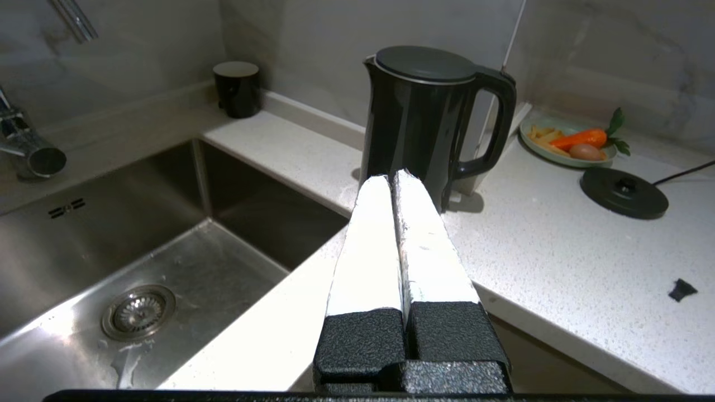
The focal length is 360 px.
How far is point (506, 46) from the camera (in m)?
0.492
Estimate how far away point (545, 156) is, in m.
0.736
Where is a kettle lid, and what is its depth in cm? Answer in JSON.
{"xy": [420, 63], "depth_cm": 44.4}
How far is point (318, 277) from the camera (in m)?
0.452
